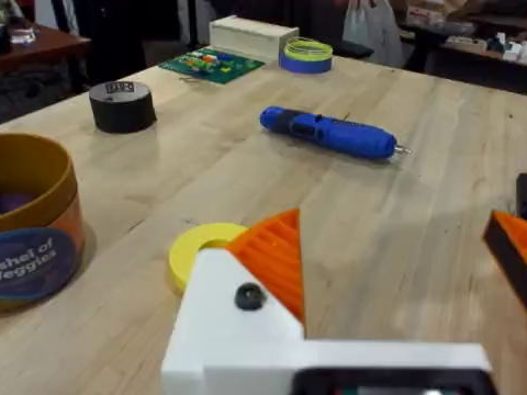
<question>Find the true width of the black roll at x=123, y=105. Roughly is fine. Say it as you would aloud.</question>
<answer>Eighty-two millimetres.</answer>
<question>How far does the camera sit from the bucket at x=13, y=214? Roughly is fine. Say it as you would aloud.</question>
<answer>Two hundred seventy-two millimetres.</answer>
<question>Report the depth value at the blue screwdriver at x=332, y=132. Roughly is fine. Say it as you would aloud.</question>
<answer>Five hundred sixty-four millimetres.</answer>
